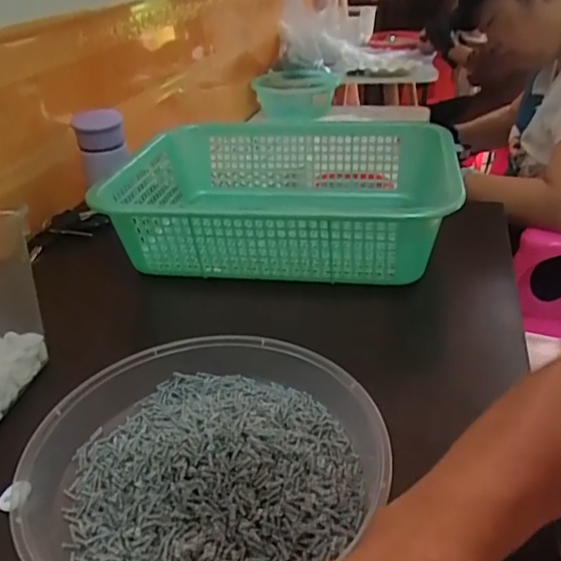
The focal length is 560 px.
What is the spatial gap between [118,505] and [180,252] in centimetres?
29.1

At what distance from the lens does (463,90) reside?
2.293 m

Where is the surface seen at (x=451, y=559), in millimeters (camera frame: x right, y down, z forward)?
(66, 108, 218)

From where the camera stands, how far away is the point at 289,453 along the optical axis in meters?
0.374

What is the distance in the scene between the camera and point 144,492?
0.358 m

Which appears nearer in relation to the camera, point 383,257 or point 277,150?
point 383,257

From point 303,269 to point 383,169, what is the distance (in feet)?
0.885

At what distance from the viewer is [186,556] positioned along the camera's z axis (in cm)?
32.3

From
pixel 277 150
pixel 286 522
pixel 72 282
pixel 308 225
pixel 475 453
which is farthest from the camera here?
pixel 277 150

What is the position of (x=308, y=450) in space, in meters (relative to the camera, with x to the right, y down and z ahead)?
(0.019, 0.116, 0.386)

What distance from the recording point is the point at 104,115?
29.12 inches

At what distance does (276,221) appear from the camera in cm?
54.1

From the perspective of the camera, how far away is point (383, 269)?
562 millimetres

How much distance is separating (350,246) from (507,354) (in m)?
0.201

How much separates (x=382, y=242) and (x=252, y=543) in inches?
11.94

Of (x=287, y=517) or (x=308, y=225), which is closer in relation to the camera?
(x=287, y=517)

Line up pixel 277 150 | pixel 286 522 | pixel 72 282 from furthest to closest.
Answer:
1. pixel 277 150
2. pixel 72 282
3. pixel 286 522

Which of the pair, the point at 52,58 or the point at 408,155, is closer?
the point at 408,155

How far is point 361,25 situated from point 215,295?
2.093 m

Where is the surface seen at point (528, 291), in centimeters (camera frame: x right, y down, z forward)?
(46.1, 2.1, 104.6)

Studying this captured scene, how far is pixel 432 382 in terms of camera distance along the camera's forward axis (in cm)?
61.9

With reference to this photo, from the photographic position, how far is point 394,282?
0.577 metres

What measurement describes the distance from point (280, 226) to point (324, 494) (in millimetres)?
270
